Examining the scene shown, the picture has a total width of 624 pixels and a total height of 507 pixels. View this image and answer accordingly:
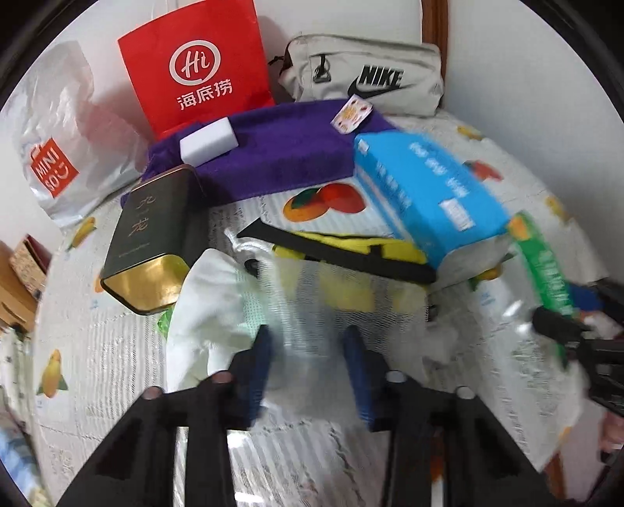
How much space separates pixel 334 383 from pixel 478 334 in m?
0.118

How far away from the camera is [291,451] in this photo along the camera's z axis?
116 millimetres

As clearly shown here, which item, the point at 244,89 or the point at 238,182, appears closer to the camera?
the point at 238,182

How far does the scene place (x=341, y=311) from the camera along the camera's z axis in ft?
0.418

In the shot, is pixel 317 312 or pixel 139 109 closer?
pixel 317 312

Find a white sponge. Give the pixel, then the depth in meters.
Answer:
(210, 140), 0.273 meters

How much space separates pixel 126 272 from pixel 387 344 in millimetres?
176

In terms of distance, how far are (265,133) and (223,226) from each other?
210mm

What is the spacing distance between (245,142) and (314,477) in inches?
15.71

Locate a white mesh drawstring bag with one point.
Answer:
(308,325)

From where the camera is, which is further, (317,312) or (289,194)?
(289,194)

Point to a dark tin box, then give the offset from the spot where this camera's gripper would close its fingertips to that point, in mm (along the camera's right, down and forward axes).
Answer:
(150, 238), offset (-110, -58, 11)

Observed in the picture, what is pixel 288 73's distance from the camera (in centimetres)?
33.7

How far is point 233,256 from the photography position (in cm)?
20.5

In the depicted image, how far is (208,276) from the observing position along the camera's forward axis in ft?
0.451

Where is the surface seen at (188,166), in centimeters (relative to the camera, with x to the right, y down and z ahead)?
(-11.6, -10.2, 19.7)

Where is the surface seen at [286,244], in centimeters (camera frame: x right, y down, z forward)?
(-1.4, -1.8, 15.9)

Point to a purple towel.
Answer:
(281, 152)

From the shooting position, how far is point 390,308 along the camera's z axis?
0.425 ft

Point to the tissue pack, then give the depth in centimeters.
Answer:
(425, 191), 15.2 centimeters

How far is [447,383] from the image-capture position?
0.423 ft

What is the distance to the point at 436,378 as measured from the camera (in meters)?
0.132
